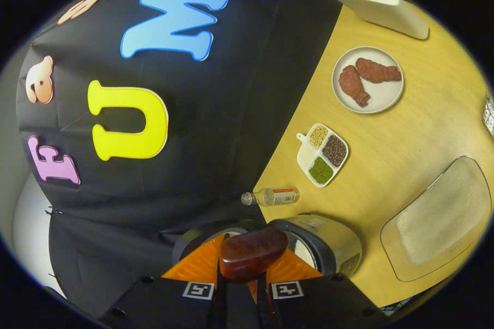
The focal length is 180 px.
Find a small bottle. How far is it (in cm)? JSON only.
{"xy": [271, 196], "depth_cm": 51.0}
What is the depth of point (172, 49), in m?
0.394
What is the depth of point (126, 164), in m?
0.631
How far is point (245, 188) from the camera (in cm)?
84.1
